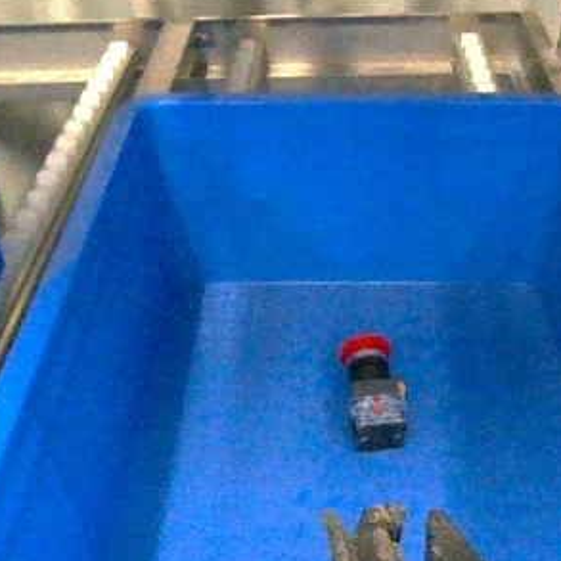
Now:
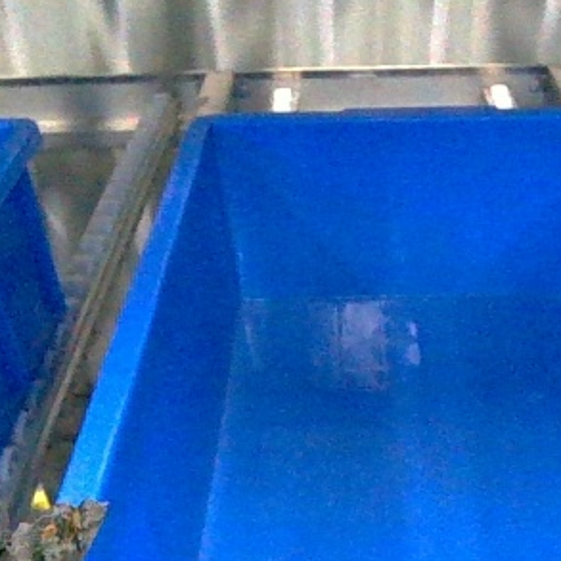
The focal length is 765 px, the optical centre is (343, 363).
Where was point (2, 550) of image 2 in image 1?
on the gripper
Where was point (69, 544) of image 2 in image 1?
on the gripper
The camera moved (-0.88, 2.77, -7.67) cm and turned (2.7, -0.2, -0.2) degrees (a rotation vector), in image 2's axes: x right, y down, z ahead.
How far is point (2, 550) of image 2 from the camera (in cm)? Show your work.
Match in image 1: it moves with the camera, so can't triangulate
Estimated depth ≈ 8.8 cm
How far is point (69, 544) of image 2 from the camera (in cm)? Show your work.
Match in image 1: it moves with the camera, so can't triangulate
Estimated depth ≈ 9.4 cm
